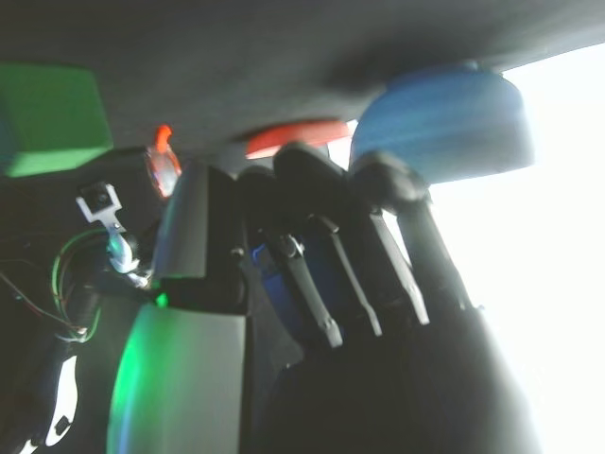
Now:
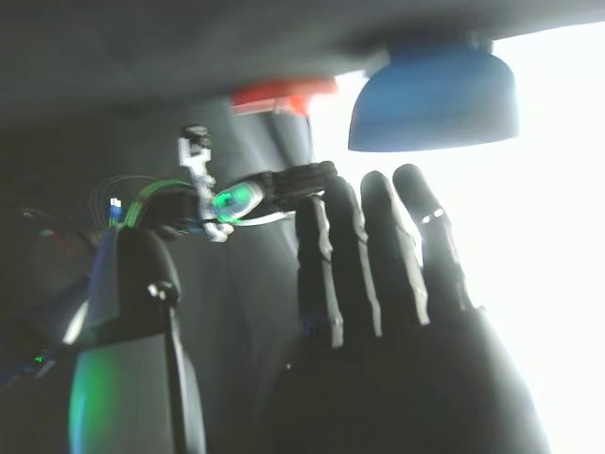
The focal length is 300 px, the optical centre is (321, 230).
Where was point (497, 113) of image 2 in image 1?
[508, 130]
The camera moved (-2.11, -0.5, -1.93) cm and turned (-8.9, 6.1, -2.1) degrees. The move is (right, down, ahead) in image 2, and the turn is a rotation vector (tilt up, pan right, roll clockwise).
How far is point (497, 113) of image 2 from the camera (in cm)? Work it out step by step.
Match in image 1: (508, 130)
Lens distortion: small
Corrected for the turn = (508, 130) rotated by (8.9, -6.1, 2.1) degrees = (481, 90)
Shift in y = 90 - 113 = -23 px
Pixels from centre = 90 - 230 = -140 px
Depth = (focal length * move down - pixels from centre * move ahead) / shift = (300 * (-0.5) - (-140) * (-1.93)) / (-23) = (-150 - 270.2) / (-23) = -420.2 / (-23) = 18.3 cm
